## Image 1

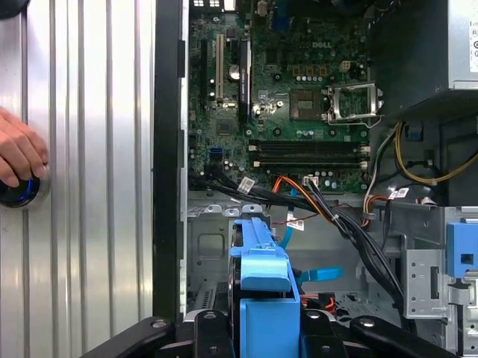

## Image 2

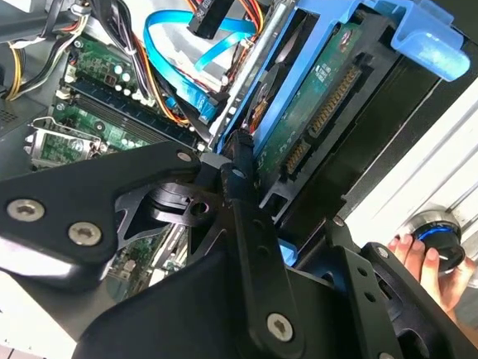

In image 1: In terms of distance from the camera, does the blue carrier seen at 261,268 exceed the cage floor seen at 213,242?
No
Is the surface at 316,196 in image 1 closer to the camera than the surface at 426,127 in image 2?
No
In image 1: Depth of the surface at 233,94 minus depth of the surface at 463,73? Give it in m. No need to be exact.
0.14 meters
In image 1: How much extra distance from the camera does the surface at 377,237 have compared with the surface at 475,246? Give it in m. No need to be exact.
0.11 meters
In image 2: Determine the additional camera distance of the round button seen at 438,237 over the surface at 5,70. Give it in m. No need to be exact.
0.05 meters
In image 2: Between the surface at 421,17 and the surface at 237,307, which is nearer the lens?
The surface at 237,307
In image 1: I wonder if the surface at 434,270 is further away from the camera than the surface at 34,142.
No
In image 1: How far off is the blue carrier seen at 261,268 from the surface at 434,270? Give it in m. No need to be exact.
0.22 meters
